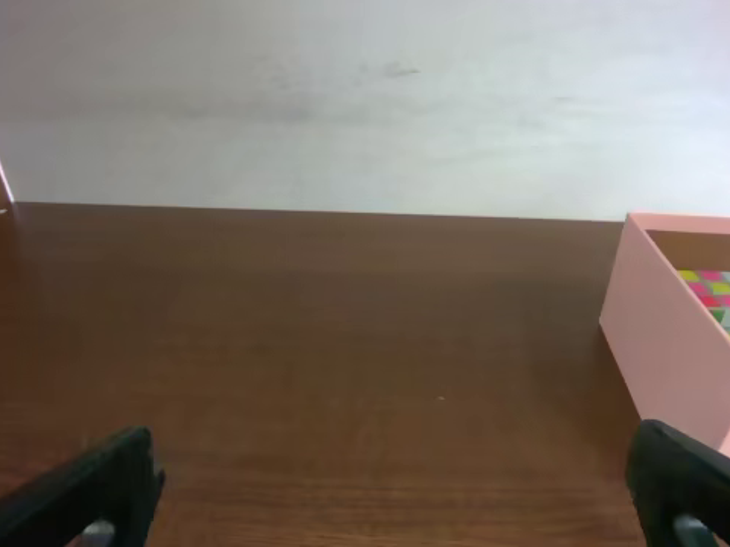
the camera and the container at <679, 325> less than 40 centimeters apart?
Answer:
yes
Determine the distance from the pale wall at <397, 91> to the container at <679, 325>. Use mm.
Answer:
390 millimeters
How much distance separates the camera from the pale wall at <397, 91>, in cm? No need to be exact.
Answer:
55 centimeters
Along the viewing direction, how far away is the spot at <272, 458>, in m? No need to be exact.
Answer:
0.30 meters
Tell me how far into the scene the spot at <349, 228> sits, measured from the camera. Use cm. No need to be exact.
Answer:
59 centimeters
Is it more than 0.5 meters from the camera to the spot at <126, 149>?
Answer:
yes
